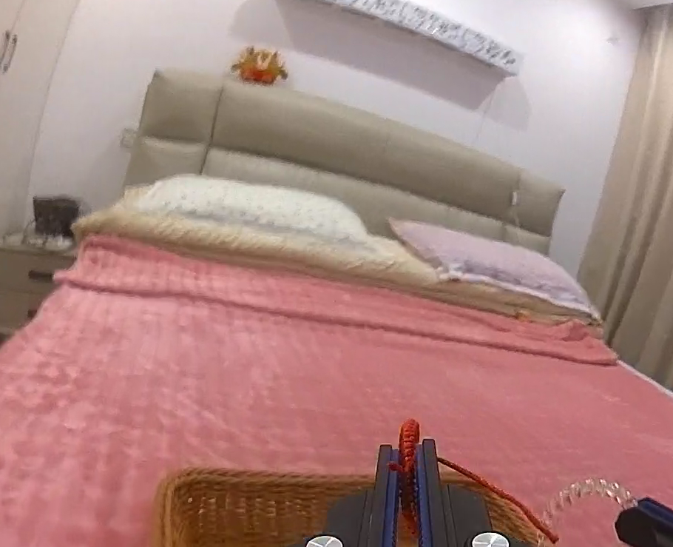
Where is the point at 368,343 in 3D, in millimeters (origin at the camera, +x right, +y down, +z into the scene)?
(64, 140, 910)

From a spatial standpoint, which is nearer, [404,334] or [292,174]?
[404,334]

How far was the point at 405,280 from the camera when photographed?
1271 millimetres

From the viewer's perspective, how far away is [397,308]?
3.881 ft

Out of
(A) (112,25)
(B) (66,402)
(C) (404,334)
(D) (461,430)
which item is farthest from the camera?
(A) (112,25)

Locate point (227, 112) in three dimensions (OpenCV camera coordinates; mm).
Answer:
(-423, -610, 1619)

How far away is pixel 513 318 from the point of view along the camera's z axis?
1.373 metres

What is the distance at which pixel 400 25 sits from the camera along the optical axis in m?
1.774

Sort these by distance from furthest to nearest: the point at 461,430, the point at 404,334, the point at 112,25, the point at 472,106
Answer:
the point at 472,106 → the point at 112,25 → the point at 404,334 → the point at 461,430

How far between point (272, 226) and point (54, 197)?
113.2 centimetres

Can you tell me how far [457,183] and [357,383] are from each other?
1400mm

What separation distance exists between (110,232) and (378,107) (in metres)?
1.304

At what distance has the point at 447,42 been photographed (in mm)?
1816

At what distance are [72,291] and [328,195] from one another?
1089mm

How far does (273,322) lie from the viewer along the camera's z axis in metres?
0.898

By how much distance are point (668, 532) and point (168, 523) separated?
0.286 metres

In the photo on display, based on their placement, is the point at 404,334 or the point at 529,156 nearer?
the point at 404,334

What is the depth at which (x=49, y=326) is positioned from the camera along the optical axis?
0.620m

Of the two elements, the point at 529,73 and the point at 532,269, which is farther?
the point at 529,73

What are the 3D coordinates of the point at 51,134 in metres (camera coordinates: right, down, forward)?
(-1.245, -0.641, 1.628)

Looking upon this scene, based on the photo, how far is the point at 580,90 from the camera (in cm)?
211.4

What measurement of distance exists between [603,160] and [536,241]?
81.6 centimetres

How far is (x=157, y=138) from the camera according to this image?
1579 millimetres
